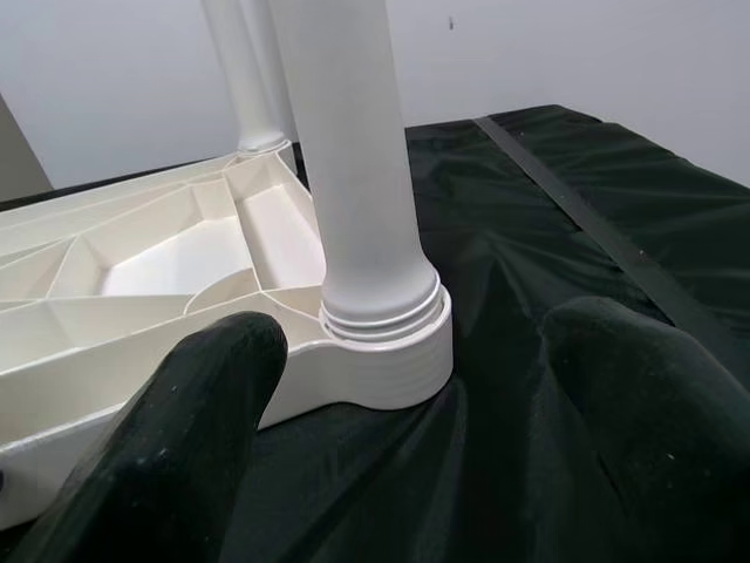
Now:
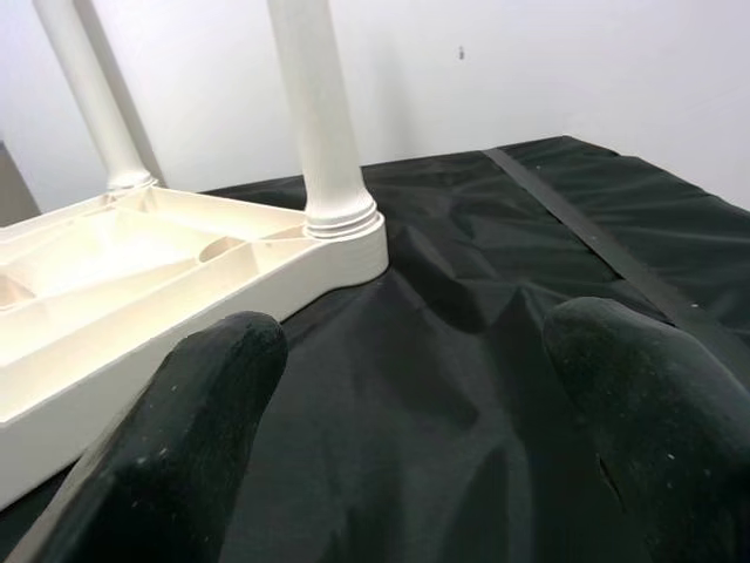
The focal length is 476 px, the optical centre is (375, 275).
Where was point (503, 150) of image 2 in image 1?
[492, 118]
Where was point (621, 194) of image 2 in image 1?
[596, 157]
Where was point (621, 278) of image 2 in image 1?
[581, 230]
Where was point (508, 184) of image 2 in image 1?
[491, 149]
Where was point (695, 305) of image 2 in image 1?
[642, 252]
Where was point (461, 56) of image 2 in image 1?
[450, 27]
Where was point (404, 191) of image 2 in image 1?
hidden
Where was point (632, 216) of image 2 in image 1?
[602, 176]
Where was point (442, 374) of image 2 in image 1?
hidden
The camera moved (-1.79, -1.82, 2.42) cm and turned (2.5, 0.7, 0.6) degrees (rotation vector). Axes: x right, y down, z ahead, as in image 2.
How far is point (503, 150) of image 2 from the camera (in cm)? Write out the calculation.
Same point in image 1: (492, 118)
Lens distortion: small
Without the rotation = (492, 118) rotated by (-2.5, -0.7, -0.6) degrees = (483, 140)
Parallax in x = 483 − 503 = -20 px
Pixels from centre = 483 − 375 = 108 px
Depth = (focal length × move right − pixels from centre × move ahead) ÷ parallax = (476 × (-1.79) − 108 × 2.42) ÷ (-20) = (-852.04 − 261.36) ÷ (-20) = -1113.4 ÷ (-20) = 55.7 cm
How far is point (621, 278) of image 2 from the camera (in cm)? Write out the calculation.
Same point in image 1: (581, 230)
Lens distortion: small
Without the rotation = (581, 230) rotated by (-2.5, -0.7, -0.6) degrees = (573, 249)
Parallax in x = 573 − 621 = -48 px
Pixels from centre = 573 − 375 = 198 px
Depth = (focal length × move right − pixels from centre × move ahead) ÷ parallax = (476 × (-1.79) − 198 × 2.42) ÷ (-48) = (-852.04 − 479.16) ÷ (-48) = -1331.2 ÷ (-48) = 27.7 cm
